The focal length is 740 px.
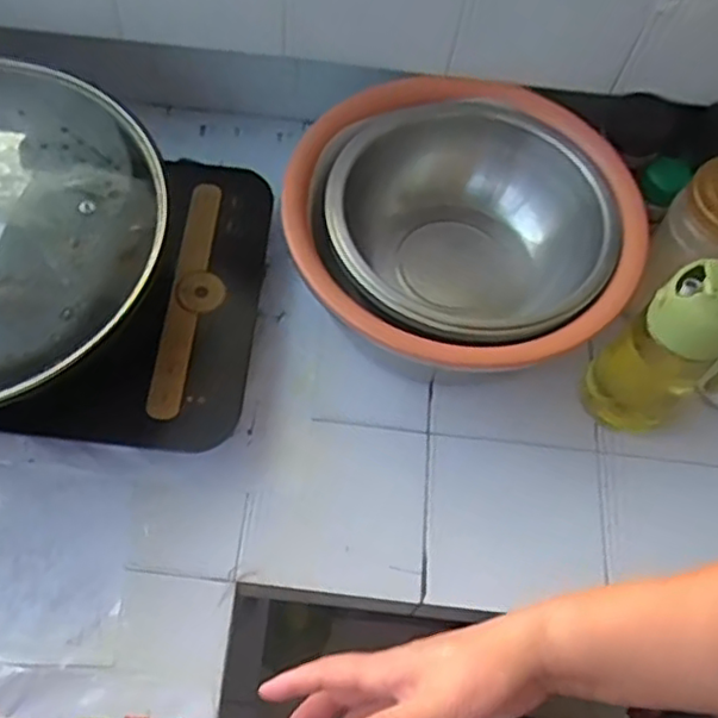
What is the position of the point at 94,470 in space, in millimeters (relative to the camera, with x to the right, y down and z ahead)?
(-223, 95, 610)

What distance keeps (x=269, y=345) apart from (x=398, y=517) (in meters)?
0.196

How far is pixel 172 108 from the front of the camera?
823 millimetres

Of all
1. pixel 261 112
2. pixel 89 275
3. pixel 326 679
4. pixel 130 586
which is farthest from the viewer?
pixel 261 112

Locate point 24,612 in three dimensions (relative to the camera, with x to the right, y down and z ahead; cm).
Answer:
(-25.7, 19.5, 54.5)

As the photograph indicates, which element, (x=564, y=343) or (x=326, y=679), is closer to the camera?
(x=326, y=679)

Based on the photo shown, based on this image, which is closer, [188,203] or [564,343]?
[564,343]

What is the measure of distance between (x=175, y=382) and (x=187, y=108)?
0.372 metres

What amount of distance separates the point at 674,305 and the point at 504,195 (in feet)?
0.669

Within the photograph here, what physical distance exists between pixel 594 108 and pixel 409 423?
33.4 cm

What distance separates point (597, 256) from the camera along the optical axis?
2.078 feet

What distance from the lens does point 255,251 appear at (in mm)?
714

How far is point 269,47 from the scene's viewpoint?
27.90 inches

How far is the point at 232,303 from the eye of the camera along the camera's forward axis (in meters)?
0.663

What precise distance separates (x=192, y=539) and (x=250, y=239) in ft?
0.956

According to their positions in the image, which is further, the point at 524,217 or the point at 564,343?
the point at 524,217

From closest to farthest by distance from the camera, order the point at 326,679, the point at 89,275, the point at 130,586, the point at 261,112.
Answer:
the point at 326,679
the point at 130,586
the point at 89,275
the point at 261,112

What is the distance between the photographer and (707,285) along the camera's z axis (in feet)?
1.776

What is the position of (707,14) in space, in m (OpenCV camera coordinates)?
(0.285, -0.281, 0.652)

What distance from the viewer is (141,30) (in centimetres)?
69.0

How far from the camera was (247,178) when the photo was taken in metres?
0.727

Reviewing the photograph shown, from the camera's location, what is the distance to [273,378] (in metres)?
0.675

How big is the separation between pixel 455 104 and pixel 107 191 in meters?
0.327
